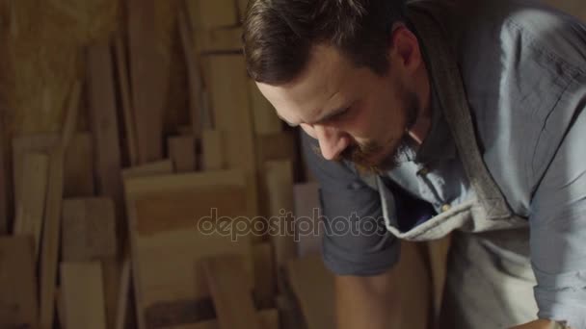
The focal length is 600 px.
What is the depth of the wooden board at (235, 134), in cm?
145.2
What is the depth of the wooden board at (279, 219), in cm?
150.9
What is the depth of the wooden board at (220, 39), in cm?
142.3
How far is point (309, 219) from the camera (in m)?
1.51
